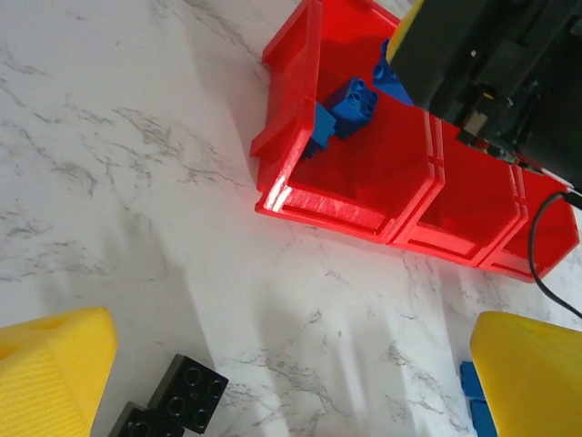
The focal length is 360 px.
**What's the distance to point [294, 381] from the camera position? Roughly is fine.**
25 cm

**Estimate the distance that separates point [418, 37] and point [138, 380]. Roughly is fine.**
24 cm

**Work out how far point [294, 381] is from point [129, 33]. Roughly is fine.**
27 cm

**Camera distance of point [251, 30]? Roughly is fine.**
31 cm

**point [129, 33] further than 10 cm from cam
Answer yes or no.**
yes

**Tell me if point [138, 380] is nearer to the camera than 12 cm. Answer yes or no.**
no

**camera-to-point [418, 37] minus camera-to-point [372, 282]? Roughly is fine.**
-14 cm

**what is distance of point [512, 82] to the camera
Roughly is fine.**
14 cm

